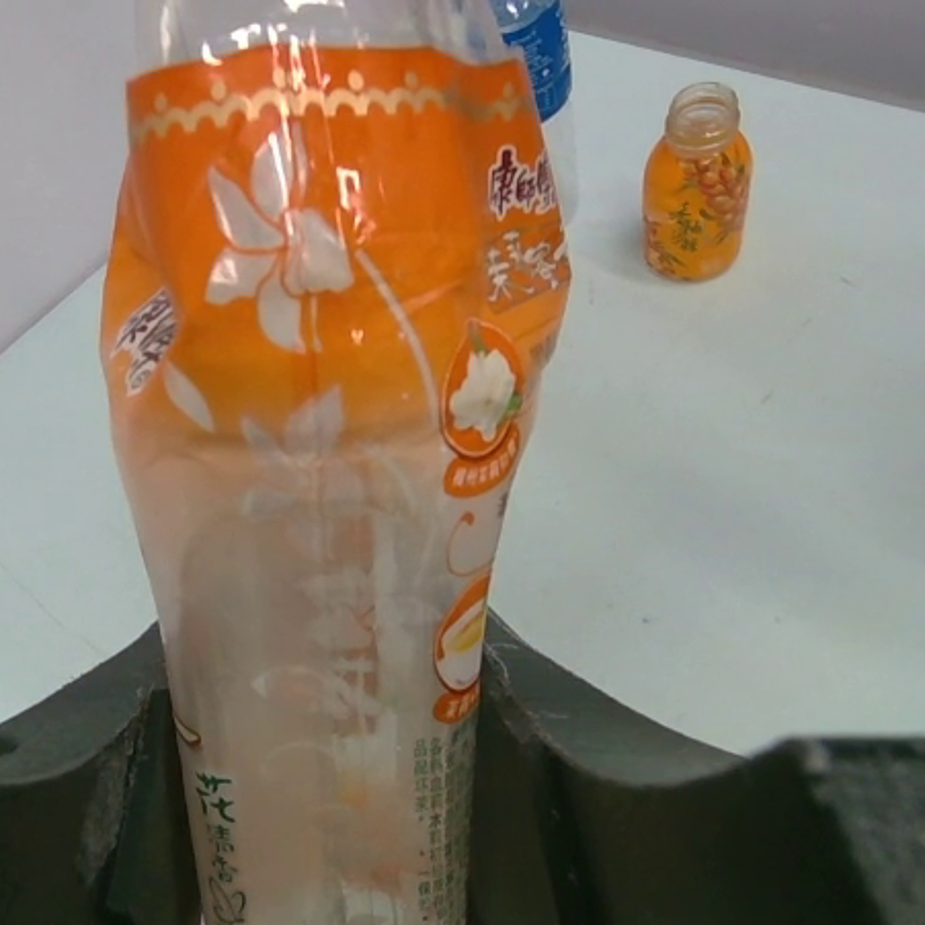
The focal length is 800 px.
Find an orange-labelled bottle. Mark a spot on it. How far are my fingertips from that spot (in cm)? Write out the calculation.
Where the fingertips would meet: at (335, 594), depth ≈ 14.9 cm
Orange-labelled bottle: at (329, 411), depth ≈ 7.5 cm
Forward = object depth - fingertip depth = 7.5 - 14.9 = -7.4 cm
Right of the fingertips ≈ 0.0 cm
Down from the fingertips ≈ -2.6 cm
Total distance = sqrt(forward^2 + right^2 + down^2) = sqrt((-7.4)^2 + 0.0^2 + (-2.6)^2) = 7.8 cm
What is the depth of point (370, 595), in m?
0.084
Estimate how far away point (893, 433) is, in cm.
45.1
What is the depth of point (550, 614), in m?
0.453
